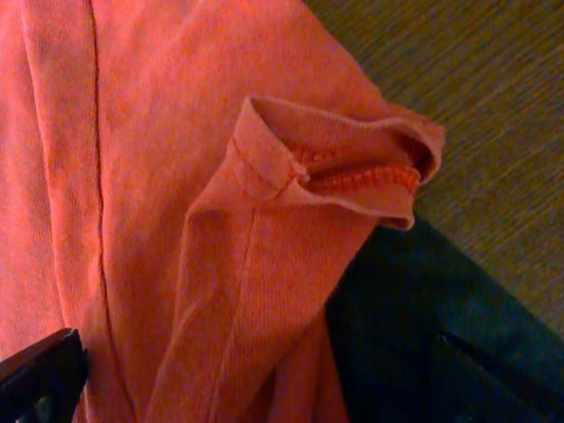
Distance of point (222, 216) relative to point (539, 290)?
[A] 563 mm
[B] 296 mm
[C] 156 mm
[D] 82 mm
D
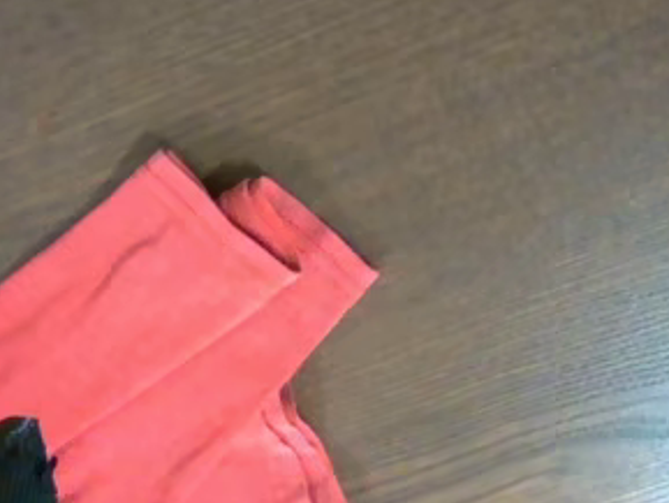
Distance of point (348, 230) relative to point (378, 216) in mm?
13 mm.
